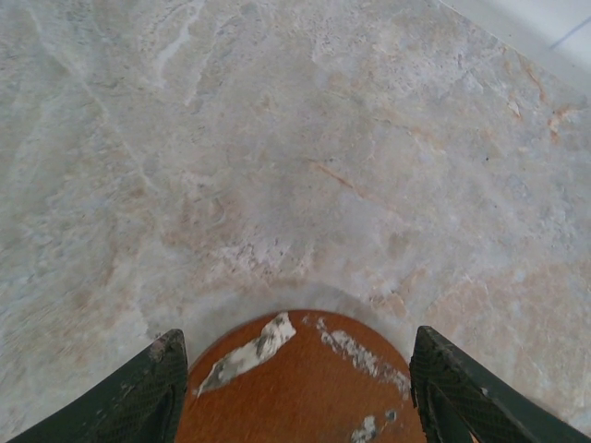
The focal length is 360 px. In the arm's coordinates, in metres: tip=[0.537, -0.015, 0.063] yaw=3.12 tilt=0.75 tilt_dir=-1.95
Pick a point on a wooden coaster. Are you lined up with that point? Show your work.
Wooden coaster: pixel (295, 389)
Where the gripper would land, going straight down: (262, 334)
Offset right in the picture ≈ 0.013 m
Offset up in the picture ≈ -0.020 m
Picture right, in the arm's axes = (cos(yaw), sin(yaw)) = (cos(3.12), sin(3.12)) = (-1.000, 0.022)
Picture up, in the arm's axes = (-sin(yaw), cos(yaw)) = (-0.022, -1.000)
Move = offset right × picture right + offset up × picture up = 0.013 × (-1.000, 0.022) + (-0.020) × (-0.022, -1.000) = (-0.013, 0.020) m
Goal = tip + move = (0.537, -0.015) + (-0.013, 0.020) = (0.524, 0.005) m
Distance to move = √((-0.013)² + 0.020²) = 0.024 m
Lined up (within 0.02 m)? 0.024 ≥ 0.02, so no
